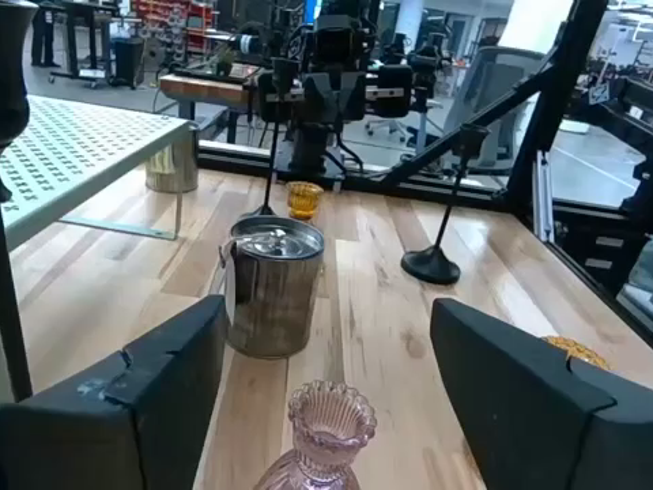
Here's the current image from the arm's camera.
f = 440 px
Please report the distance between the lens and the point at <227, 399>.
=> ~32.3 centimetres
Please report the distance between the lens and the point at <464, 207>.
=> ~80.4 centimetres
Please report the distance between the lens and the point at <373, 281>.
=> ~51.3 centimetres
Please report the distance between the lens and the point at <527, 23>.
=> ~215.5 centimetres
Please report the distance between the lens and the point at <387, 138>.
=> ~305.2 centimetres
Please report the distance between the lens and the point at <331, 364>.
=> ~37.8 centimetres
